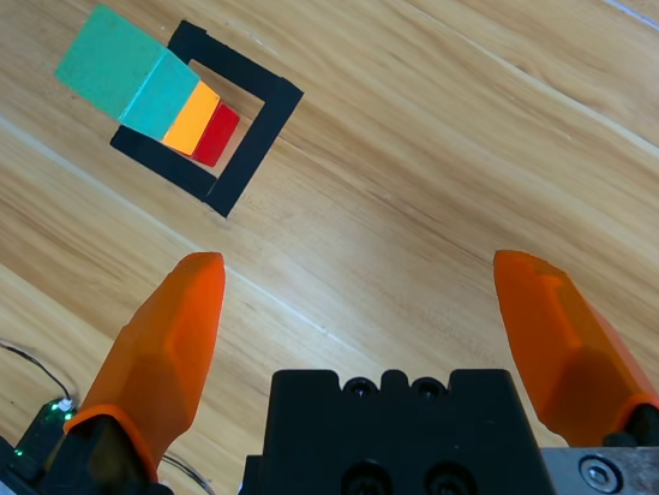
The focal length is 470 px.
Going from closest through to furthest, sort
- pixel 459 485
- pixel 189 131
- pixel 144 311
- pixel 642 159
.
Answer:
pixel 459 485, pixel 144 311, pixel 189 131, pixel 642 159

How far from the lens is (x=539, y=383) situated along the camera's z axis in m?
0.115

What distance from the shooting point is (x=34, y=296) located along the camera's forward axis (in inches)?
13.68

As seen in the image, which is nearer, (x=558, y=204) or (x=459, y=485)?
(x=459, y=485)

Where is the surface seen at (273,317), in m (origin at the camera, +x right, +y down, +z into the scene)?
(-0.039, 0.049, 0.328)

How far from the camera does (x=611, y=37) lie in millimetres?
299

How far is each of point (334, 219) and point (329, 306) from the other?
0.060 metres

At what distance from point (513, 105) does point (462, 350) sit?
6.56 inches

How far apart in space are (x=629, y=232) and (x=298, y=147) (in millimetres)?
227

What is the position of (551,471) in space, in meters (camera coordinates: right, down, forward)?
(0.035, 0.035, 0.072)

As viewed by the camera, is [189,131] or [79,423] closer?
[79,423]

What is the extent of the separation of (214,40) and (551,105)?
234 millimetres

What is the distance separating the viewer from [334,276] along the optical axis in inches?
12.72

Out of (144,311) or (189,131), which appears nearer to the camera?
(144,311)

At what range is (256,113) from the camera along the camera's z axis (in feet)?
1.070

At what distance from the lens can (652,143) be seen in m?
0.298

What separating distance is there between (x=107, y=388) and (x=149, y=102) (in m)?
0.167

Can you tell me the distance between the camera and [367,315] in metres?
0.321

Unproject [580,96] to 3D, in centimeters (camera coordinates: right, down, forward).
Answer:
(16.5, -9.9, 30.2)

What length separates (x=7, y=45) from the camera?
0.345 metres

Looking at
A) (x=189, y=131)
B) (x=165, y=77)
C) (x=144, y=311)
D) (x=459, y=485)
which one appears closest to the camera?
(x=459, y=485)

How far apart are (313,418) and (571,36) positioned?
1.067ft

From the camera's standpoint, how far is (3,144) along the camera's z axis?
347 mm
